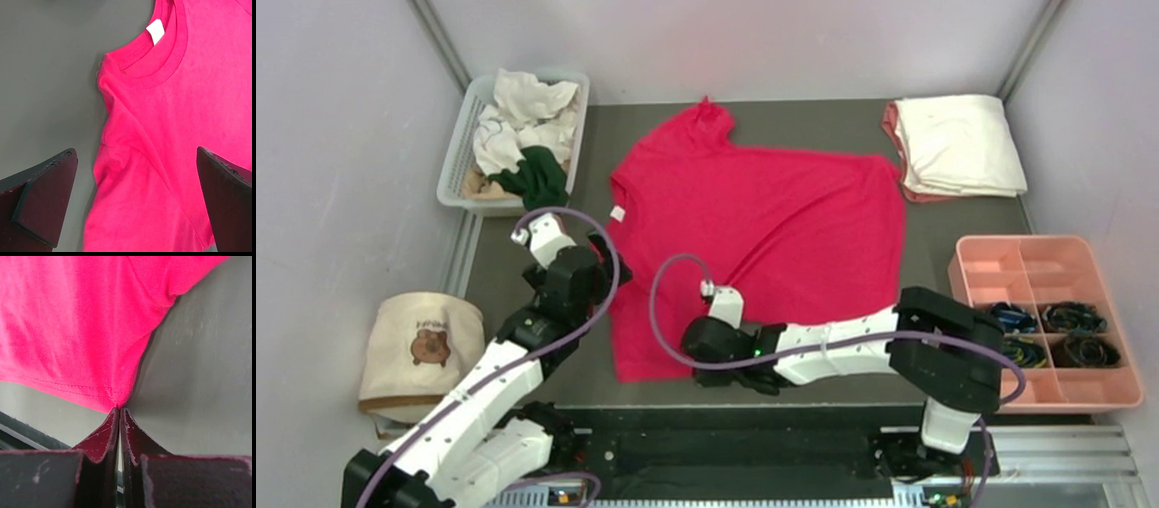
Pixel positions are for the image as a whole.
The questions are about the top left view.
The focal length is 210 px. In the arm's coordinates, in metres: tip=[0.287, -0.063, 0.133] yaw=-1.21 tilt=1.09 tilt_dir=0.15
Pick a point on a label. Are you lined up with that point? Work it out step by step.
Label: at (154, 31)
Spot straight below the gripper: (104, 157)
Offset right in the picture ≈ 0.067 m
Offset up in the picture ≈ 0.180 m
Picture right, in the arm's axes = (cos(yaw), sin(yaw)) = (cos(-1.21), sin(-1.21)) = (0.353, -0.936)
Picture up, in the arm's axes = (-sin(yaw), cos(yaw)) = (0.936, 0.353)
Move = offset right × picture right + offset up × picture up = 0.067 × (0.353, -0.936) + 0.180 × (0.936, 0.353) = (0.192, 0.001) m
Goal = tip + move = (0.287, -0.063) + (0.192, 0.001) = (0.479, -0.062) m
Distance to move = √(0.192² + 0.001²) = 0.192 m
Lined up (within 0.02 m)? 0.192 ≥ 0.02, so no
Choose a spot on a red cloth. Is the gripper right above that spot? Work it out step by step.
Red cloth: at (200, 105)
Spot straight below the gripper: (104, 157)
Offset right in the picture ≈ 0.146 m
Offset up in the picture ≈ 0.079 m
Picture right, in the arm's axes = (cos(yaw), sin(yaw)) = (cos(-1.21), sin(-1.21)) = (0.353, -0.936)
Picture up, in the arm's axes = (-sin(yaw), cos(yaw)) = (0.936, 0.353)
Move = offset right × picture right + offset up × picture up = 0.146 × (0.353, -0.936) + 0.079 × (0.936, 0.353) = (0.125, -0.109) m
Goal = tip + move = (0.287, -0.063) + (0.125, -0.109) = (0.412, -0.172) m
Distance to move = √(0.125² + (-0.109)²) = 0.166 m
Lined up (within 0.02 m)? 0.166 ≥ 0.02, so no
